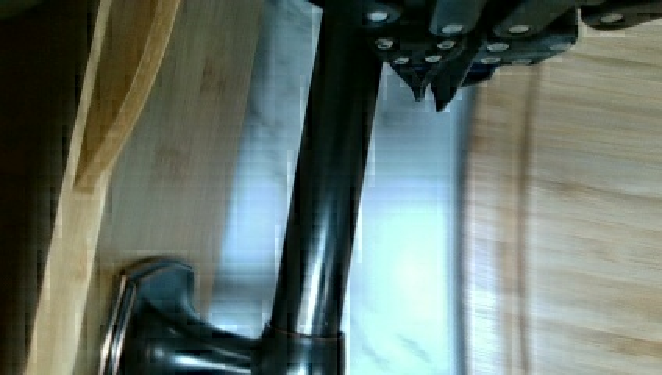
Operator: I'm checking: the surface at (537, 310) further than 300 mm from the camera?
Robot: No
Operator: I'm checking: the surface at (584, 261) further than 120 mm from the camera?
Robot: Yes
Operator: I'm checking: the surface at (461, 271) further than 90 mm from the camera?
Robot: Yes
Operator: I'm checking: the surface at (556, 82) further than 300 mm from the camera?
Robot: No
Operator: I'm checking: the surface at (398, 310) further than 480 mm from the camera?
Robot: No
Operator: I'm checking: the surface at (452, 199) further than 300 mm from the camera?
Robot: No
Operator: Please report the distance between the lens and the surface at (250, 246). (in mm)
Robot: Approx. 212 mm
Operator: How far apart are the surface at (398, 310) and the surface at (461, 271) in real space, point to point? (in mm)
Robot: Approx. 32 mm
